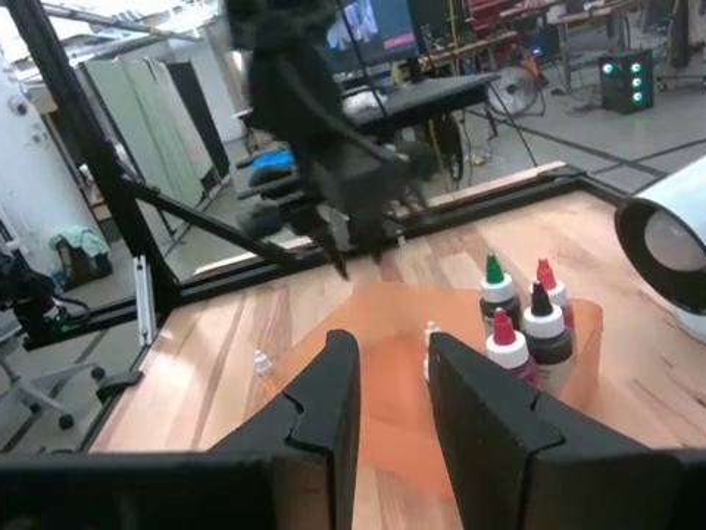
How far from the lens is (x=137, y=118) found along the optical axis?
165.32 inches

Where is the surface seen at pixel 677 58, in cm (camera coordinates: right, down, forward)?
(289.2, -184.3, 425.0)

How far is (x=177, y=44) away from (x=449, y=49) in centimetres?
258.7

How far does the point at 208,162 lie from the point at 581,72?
12.325 ft

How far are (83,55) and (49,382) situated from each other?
3033mm

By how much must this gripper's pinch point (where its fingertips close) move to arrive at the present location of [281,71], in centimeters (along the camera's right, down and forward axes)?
(-5.5, -14.2, 19.3)

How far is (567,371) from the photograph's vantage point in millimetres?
351

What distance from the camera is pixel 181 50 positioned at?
4.61 meters

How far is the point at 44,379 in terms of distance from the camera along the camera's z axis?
2429 millimetres

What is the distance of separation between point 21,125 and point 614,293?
4.30 meters

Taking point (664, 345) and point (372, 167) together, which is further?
point (664, 345)

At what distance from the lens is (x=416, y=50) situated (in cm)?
121.1

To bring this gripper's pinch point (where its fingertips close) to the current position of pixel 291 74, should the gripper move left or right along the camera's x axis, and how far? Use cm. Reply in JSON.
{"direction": "left", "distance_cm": 4.8}

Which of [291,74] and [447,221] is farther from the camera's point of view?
[447,221]

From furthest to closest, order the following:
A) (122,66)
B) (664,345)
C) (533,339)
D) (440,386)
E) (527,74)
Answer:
1. (527,74)
2. (122,66)
3. (664,345)
4. (533,339)
5. (440,386)

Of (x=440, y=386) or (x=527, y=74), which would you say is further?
(x=527, y=74)

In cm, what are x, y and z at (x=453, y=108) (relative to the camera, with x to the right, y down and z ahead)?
(28.7, -44.7, 136.5)

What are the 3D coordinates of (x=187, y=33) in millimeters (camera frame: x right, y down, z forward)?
(-1594, -2228, 4554)

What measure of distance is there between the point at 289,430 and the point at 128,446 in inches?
20.87

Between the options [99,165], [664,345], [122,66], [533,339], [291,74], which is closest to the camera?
[291,74]

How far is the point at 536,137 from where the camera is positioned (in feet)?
13.71

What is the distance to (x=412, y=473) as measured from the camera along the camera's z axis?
1.167 ft

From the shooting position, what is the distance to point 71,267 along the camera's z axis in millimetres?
3703

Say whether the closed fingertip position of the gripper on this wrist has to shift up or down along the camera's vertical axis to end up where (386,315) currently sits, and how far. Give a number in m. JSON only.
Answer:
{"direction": "down", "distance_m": 0.038}

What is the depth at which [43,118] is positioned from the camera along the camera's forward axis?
368.6 centimetres

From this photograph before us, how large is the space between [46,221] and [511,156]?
12.068 feet

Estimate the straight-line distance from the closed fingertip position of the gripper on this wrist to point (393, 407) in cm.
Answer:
35.8
